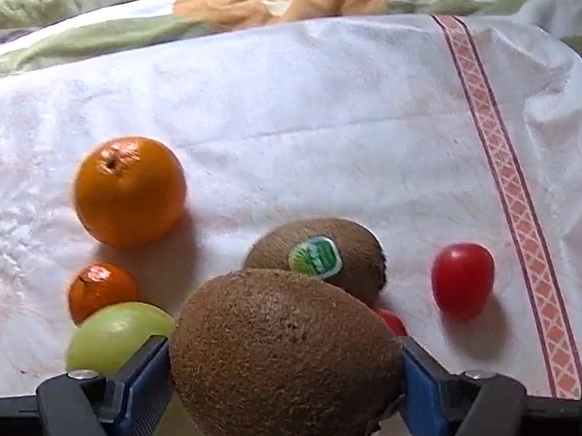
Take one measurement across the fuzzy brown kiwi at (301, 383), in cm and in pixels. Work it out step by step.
Actual size ~ 5.1 cm
Edge pixels: (181, 307), (375, 430)
Apparent size = sqrt((375 - 181)**2 + (430 - 307)**2) = 230 px
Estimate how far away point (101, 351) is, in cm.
21.8
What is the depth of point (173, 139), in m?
0.351
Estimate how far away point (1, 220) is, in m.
0.331
